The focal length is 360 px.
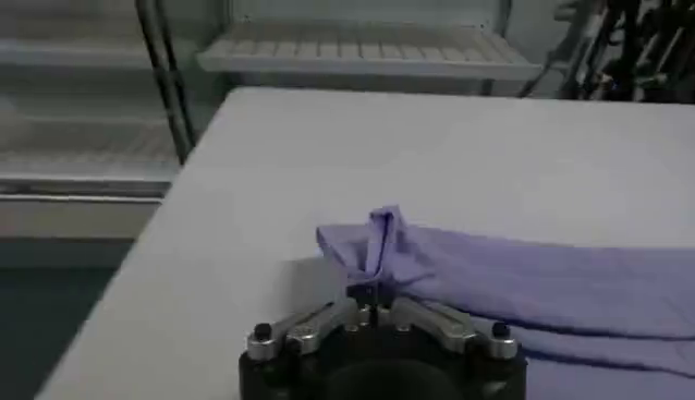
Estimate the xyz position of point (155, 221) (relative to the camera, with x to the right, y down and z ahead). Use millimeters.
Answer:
(-182, 21, 339)

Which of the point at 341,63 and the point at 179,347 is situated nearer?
the point at 179,347

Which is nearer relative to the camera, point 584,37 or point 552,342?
point 552,342

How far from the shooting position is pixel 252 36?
1067mm

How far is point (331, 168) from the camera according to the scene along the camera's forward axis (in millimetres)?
427

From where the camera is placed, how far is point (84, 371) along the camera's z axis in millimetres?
229

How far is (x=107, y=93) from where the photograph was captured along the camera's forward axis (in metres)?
1.305

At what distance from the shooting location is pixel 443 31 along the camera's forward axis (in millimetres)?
1189

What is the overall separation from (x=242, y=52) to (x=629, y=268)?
0.946m

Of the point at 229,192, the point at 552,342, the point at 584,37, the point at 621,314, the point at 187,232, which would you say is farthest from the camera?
the point at 584,37

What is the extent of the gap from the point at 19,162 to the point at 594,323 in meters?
1.518

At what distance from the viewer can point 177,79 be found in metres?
0.859

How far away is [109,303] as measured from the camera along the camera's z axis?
26.7 cm

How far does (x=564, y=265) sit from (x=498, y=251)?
59 mm

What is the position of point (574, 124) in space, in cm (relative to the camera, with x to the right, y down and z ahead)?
(34.8, -11.5, 54.7)

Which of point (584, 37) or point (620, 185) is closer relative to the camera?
point (620, 185)

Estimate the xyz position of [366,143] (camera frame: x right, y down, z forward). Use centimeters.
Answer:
(2.5, -7.5, 47.7)

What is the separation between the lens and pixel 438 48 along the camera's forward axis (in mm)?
1050

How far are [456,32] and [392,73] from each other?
39.4 cm

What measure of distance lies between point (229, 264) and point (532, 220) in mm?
298

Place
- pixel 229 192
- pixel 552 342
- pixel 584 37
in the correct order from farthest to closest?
pixel 584 37
pixel 229 192
pixel 552 342

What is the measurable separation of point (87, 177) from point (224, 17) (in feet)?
2.144

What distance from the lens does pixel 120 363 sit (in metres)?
0.234
